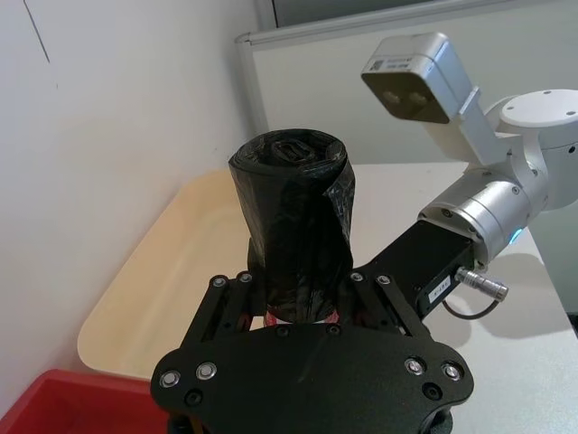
quick q: the roll seen at [294, 217] under 2 inches from the cam? Answer in JSON. -> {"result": false}
Estimate the true distance between the roll seen at [294, 217] and the spot at pixel [147, 349]. I need it in inches. Answer in JSON. -> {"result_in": 15.5}
Would you say the spot at pixel [324, 173] or the spot at pixel [147, 349] is farther from the camera? Answer in JSON. -> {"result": "spot at pixel [147, 349]"}
Which is nearer to the camera, would you say: the spot at pixel [174, 293] or the spot at pixel [91, 394]? Answer in JSON. -> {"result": "spot at pixel [91, 394]"}
